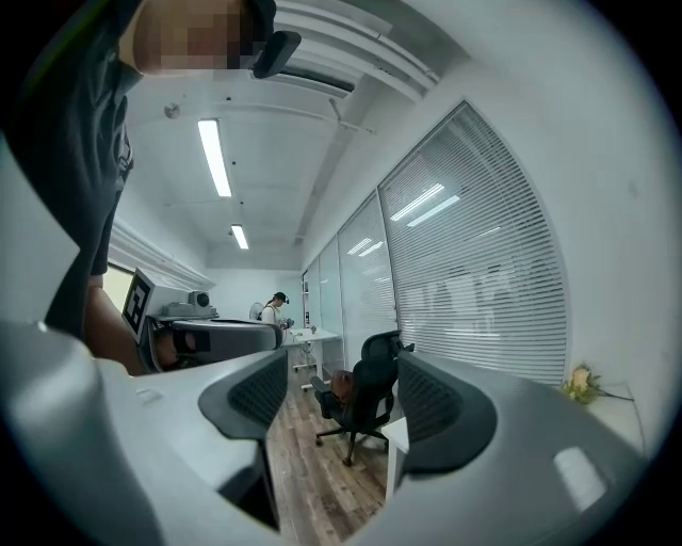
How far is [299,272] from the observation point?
16.258ft

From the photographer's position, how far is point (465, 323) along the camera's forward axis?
2.572ft

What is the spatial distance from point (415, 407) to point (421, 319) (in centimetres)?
119.0

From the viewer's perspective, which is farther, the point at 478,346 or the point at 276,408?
the point at 478,346

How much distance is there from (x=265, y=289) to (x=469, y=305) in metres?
4.762

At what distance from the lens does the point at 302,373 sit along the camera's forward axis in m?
2.906

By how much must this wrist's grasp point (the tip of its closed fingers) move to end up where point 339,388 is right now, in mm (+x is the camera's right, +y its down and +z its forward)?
(-10, 904, 1049)

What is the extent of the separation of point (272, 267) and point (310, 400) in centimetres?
377.3

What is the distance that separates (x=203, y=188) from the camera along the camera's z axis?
2283mm

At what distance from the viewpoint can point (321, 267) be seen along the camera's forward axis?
339.6 cm

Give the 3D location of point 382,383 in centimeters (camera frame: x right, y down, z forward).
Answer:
(26.6, 73.0, 92.0)

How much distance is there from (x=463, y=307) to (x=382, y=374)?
650mm

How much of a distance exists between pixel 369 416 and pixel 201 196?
4219mm

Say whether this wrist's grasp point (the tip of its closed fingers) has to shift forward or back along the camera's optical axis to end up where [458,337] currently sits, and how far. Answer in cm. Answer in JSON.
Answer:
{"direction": "forward", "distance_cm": 70.1}

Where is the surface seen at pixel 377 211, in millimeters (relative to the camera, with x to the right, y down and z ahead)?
(382, -639, 1615)

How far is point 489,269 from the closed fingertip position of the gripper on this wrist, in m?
0.984

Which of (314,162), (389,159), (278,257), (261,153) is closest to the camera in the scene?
(389,159)

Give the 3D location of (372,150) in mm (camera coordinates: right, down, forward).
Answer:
(373, -1467, 1658)

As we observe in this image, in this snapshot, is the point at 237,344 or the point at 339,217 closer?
the point at 237,344

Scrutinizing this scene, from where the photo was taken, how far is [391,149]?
4.440 feet

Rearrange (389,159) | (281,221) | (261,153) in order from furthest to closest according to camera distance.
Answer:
(281,221), (261,153), (389,159)

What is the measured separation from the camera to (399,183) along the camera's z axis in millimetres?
1323

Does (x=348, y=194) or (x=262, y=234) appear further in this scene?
(x=262, y=234)

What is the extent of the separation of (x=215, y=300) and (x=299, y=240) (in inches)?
122.00

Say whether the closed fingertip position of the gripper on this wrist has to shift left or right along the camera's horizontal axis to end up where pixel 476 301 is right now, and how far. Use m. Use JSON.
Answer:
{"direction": "right", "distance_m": 0.761}

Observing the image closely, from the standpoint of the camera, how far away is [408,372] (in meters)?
0.074

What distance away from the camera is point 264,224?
3905mm
